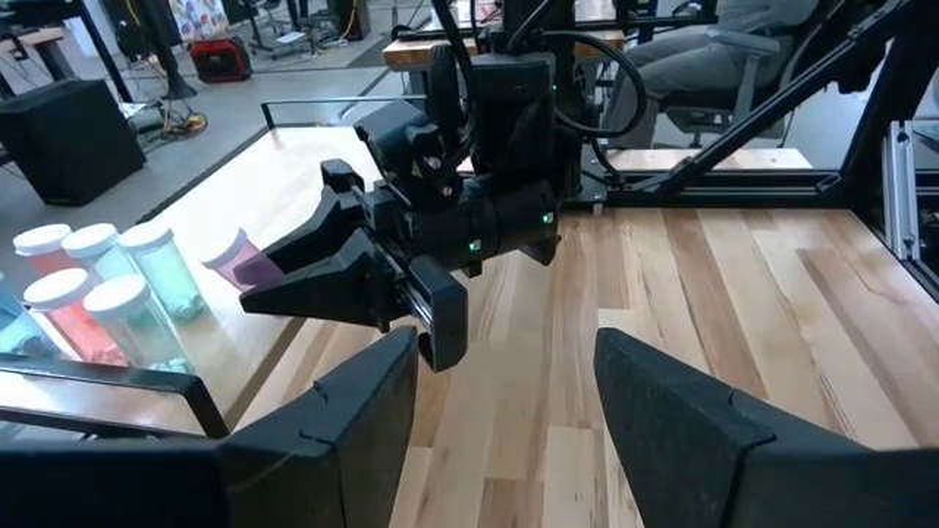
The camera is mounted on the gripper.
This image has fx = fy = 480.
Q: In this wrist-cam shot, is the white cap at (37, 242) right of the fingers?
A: No
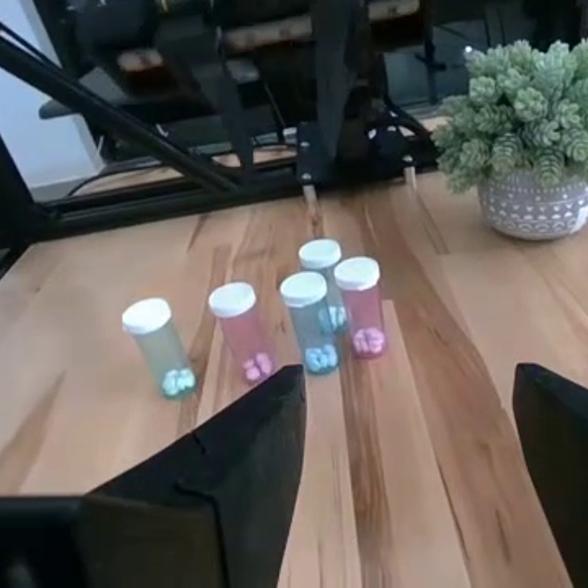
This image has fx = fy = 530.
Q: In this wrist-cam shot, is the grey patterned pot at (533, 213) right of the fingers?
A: Yes
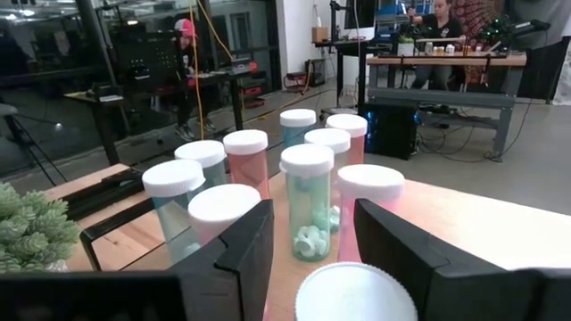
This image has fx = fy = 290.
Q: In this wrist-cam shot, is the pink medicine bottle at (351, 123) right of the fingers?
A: Yes
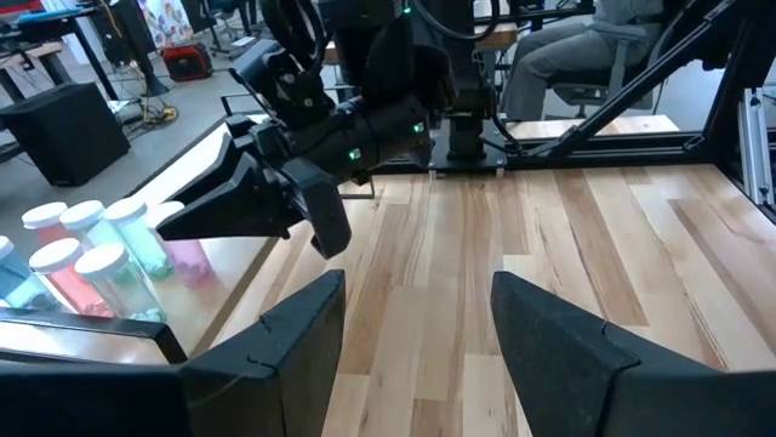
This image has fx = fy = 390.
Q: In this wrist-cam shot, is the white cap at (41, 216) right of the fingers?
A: No
